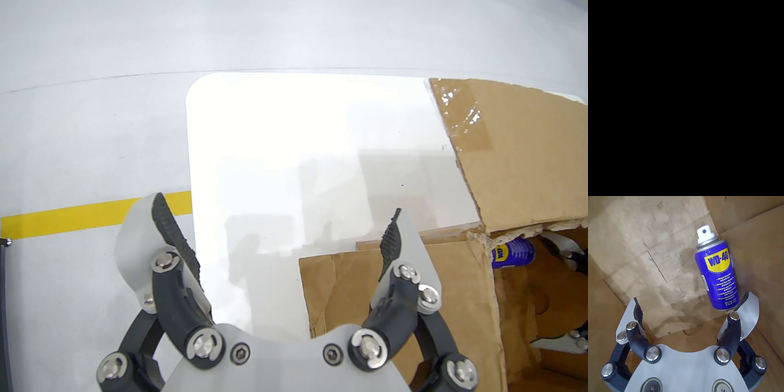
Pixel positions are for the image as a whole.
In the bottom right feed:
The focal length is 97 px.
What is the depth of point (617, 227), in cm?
14.0
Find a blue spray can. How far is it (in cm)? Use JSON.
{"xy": [718, 274], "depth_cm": 12.0}
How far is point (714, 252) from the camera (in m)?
0.109
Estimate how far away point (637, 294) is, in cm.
19.0
